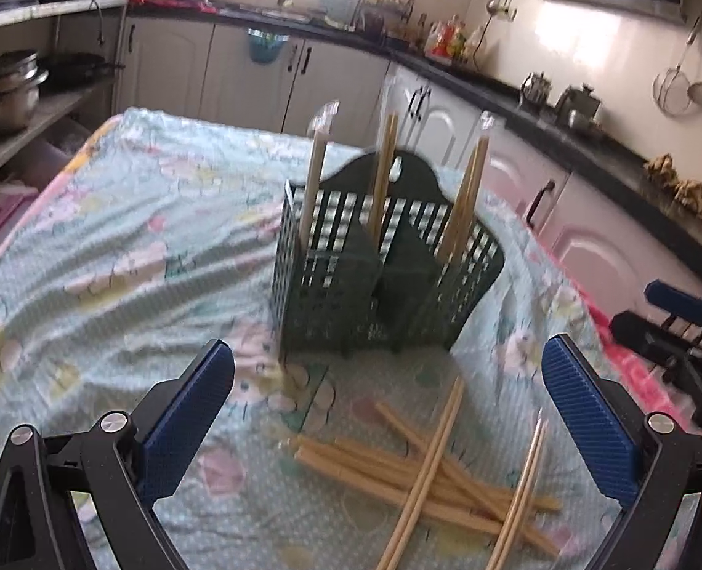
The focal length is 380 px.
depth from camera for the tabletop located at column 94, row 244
roughly 32.3 centimetres
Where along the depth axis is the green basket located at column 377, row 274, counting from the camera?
roughly 27.1 centimetres
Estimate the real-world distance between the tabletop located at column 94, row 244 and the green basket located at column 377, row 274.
roughly 28.8 centimetres
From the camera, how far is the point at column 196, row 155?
roughly 52.4 centimetres
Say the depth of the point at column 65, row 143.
roughly 98.1 centimetres
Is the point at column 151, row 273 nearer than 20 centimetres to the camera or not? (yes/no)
no
